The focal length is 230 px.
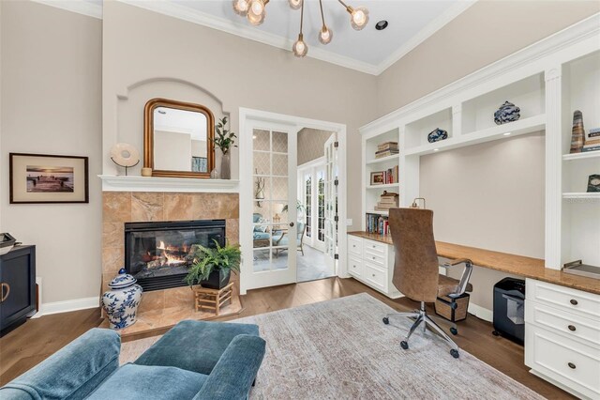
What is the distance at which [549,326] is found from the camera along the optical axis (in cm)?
161

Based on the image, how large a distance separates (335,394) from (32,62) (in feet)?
14.4

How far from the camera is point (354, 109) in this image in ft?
13.0

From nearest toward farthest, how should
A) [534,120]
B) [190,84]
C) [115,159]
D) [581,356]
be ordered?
[581,356] < [534,120] < [115,159] < [190,84]

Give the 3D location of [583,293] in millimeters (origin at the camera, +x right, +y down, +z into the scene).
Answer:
(1805, 594, 1456)

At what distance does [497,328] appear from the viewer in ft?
7.20

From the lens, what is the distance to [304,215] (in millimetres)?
6645

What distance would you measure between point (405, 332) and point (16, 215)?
14.0 feet

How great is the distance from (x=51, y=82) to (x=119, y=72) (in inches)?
30.8

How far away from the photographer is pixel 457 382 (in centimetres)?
162

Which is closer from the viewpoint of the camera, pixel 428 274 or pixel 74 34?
pixel 428 274

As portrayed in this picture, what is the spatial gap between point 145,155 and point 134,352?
6.58ft

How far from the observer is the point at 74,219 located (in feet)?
8.82

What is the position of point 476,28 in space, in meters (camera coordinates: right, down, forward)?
(2.04, -1.97, 2.63)

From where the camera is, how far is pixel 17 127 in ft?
8.14

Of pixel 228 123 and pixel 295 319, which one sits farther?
pixel 228 123

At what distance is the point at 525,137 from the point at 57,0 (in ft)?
17.1

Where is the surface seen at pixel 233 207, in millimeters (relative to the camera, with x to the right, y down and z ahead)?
(-891, 95, 3084)

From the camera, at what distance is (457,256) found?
2248 mm

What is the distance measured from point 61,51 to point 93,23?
50 cm

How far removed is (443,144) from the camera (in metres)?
2.68

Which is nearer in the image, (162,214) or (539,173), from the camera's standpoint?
(539,173)

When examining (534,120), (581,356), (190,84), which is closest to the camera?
(581,356)
